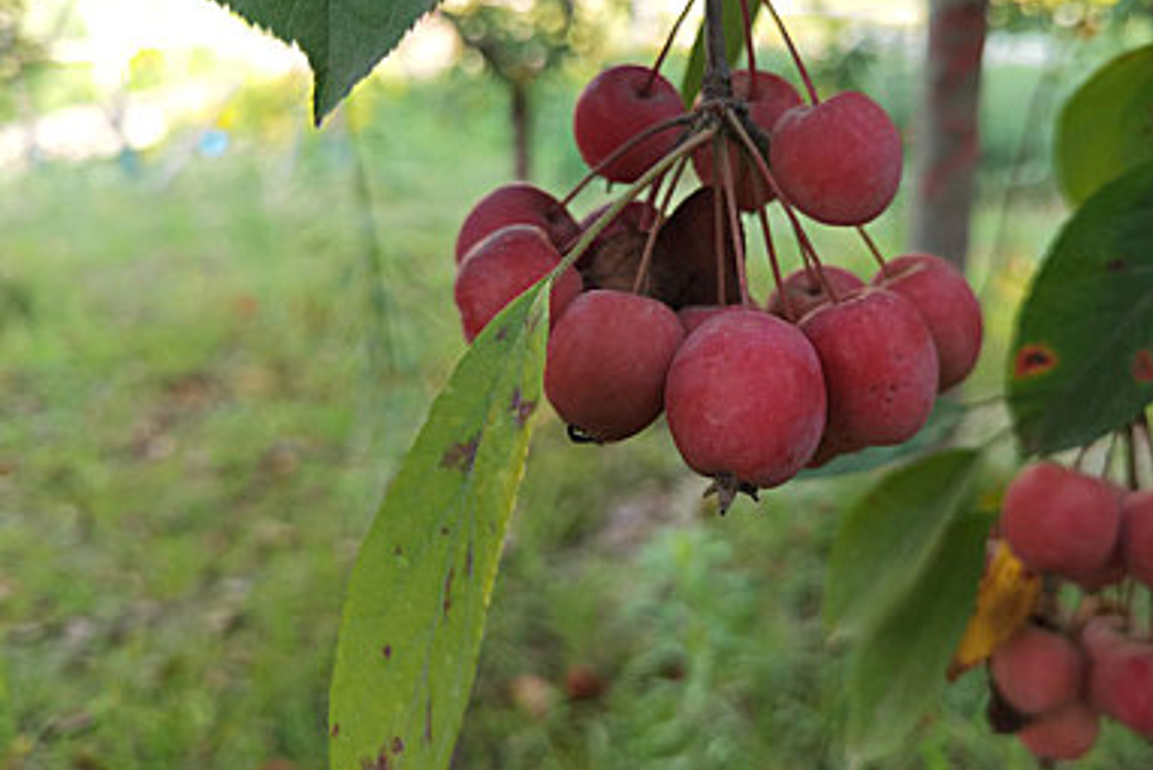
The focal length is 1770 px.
Ignore everything else; how wide is the red crabapple fruit near 747,400? Tell me briefly.
Answer:
Width-wise, the red crabapple fruit near 747,400 comes in at 2.2cm.
Report the longest visible dimension of the cluster of red crabapples near 698,282. Tell me briefly.
Answer:
Physically, the cluster of red crabapples near 698,282 is about 6.7cm in length.
